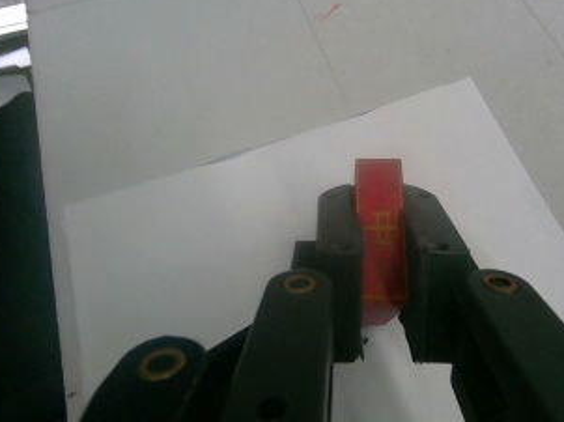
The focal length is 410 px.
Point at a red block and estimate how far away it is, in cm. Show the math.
Location: (378, 172)
Edge pixels: (377, 158), (385, 322)
Size in the image = sqrt((385 - 377)^2 + (322 - 158)^2) = 164 px
Physical size ≈ 3.9 cm
Distance = focal length * physical size / size in the image = 410 * 3.9 / 164 = 9.8 cm
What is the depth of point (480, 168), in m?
0.14
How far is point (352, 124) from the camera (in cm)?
14.6
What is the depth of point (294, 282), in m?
0.07
